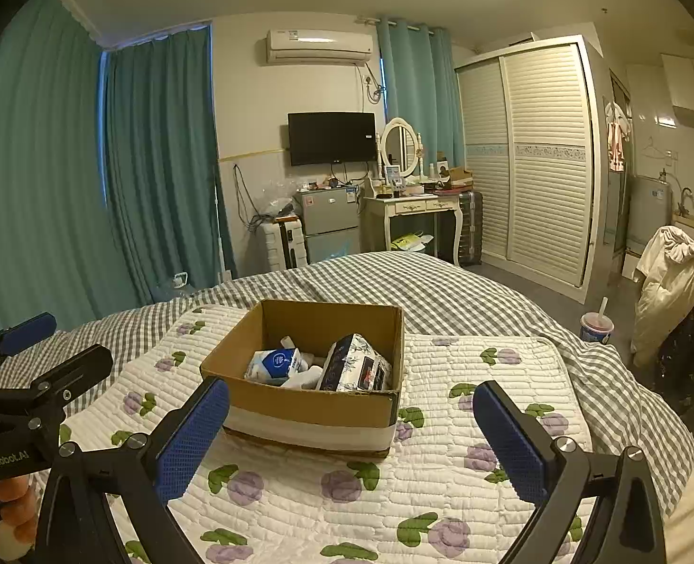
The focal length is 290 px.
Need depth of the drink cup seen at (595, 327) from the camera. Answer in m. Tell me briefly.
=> Looks like 0.50 m.
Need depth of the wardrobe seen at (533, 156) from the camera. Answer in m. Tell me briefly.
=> Looks like 1.86 m.
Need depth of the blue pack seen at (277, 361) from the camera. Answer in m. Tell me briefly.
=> Looks like 0.38 m.
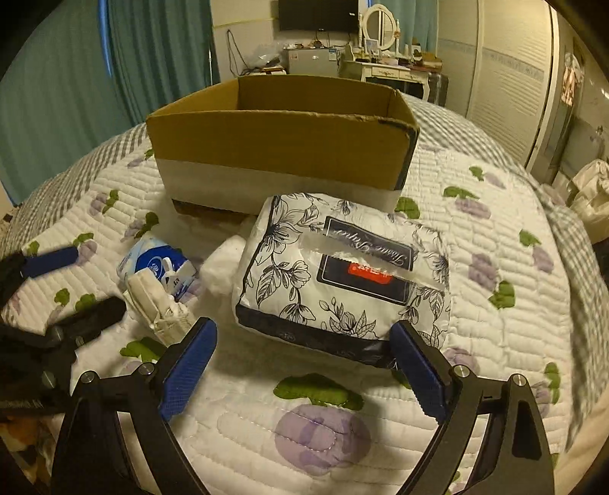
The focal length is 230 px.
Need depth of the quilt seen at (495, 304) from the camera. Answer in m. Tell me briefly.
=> Looks like 0.15 m.
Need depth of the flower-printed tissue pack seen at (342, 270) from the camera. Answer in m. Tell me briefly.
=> Looks like 0.11 m.
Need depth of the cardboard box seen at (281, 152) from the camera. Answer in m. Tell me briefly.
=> Looks like 0.14 m.
